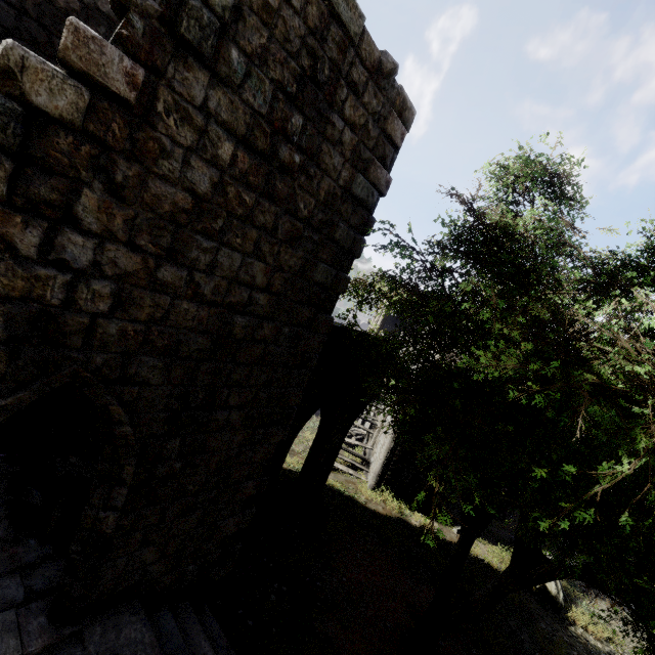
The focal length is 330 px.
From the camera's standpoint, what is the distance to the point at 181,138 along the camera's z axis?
11.7 feet

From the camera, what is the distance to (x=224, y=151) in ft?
12.9

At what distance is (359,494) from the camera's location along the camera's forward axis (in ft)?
46.5

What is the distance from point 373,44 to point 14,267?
216 inches

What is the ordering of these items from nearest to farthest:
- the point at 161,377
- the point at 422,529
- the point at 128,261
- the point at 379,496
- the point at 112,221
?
1. the point at 112,221
2. the point at 128,261
3. the point at 161,377
4. the point at 422,529
5. the point at 379,496

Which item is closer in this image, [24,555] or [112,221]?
[112,221]

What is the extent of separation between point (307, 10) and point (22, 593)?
9.18m

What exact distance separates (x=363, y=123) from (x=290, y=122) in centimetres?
157

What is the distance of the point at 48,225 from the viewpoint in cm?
304

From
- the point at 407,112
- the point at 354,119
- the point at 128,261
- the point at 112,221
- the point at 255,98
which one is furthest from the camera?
the point at 407,112

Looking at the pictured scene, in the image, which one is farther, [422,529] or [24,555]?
[422,529]

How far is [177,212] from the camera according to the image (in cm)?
381

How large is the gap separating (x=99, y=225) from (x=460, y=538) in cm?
917

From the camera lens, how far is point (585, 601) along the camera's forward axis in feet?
42.3

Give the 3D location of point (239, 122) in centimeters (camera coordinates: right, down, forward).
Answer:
(-106, -247, 395)

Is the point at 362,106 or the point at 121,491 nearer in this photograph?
the point at 121,491

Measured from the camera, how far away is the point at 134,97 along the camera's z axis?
312 cm

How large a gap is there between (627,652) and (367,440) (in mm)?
11320

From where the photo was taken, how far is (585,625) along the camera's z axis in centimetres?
1088

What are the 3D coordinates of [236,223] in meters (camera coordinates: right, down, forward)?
(-1.22, -1.40, 4.40)

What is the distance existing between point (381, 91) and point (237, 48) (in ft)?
8.85

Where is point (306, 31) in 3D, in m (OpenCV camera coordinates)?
(-0.26, -3.74, 4.13)

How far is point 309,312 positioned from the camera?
241 inches
